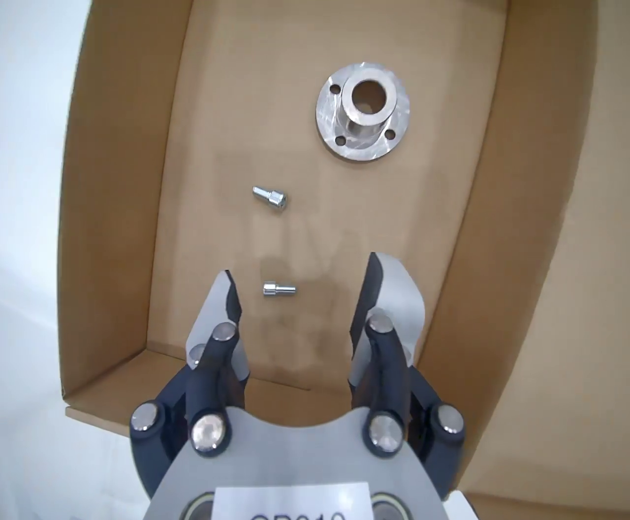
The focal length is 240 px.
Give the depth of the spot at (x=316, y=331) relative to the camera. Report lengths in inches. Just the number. 6.3
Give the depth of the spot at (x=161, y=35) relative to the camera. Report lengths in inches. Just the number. 4.7
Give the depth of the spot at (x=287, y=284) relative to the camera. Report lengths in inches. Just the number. 6.1
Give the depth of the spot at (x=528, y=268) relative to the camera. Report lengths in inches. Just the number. 3.6
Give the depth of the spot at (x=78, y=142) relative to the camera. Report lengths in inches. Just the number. 3.8
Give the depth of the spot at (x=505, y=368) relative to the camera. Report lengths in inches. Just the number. 3.7
